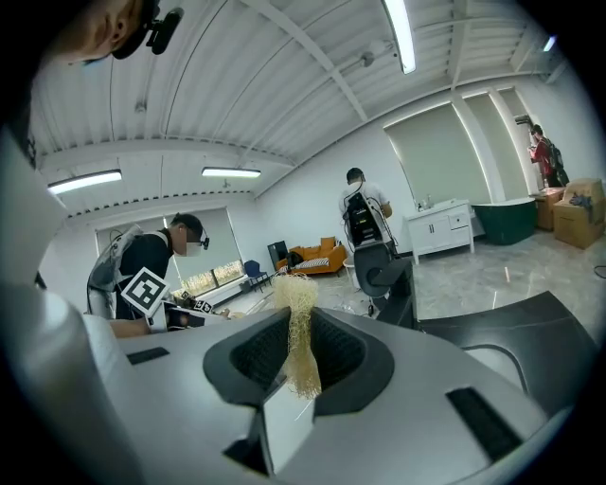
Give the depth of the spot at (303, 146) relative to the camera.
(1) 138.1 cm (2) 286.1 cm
2
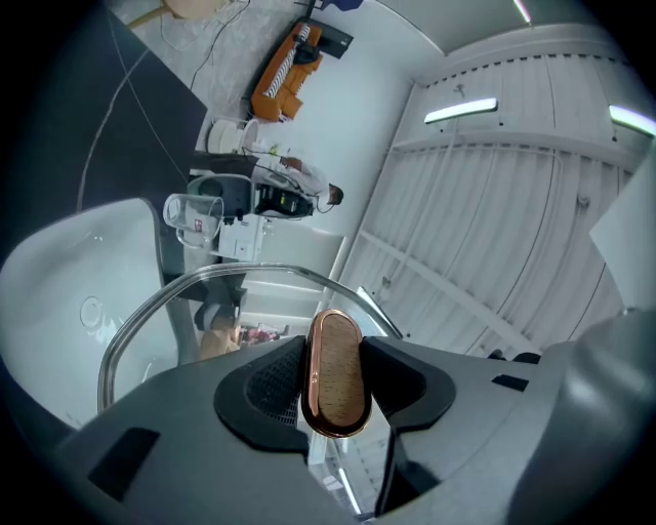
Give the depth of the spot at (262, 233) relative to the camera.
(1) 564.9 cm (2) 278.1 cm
2
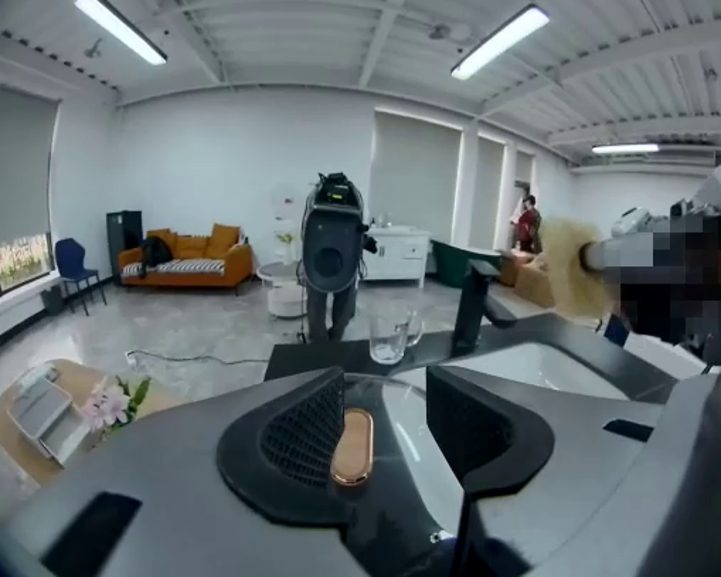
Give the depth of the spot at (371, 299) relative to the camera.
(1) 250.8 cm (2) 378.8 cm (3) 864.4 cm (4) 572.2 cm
1
